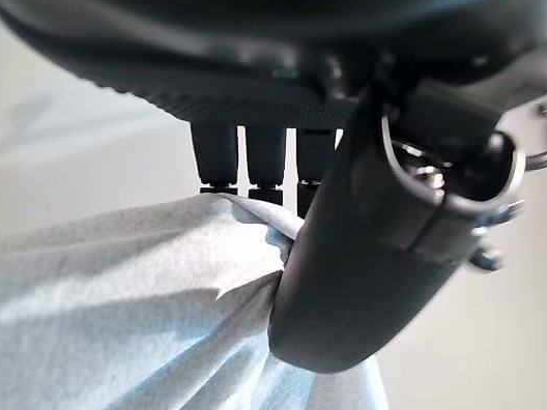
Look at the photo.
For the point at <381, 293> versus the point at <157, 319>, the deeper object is the point at <157, 319>.
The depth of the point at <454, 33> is 5 cm.
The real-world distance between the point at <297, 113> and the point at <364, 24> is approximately 3 cm.
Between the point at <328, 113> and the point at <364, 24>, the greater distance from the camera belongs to the point at <328, 113>.
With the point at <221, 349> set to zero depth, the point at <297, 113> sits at -3 cm.
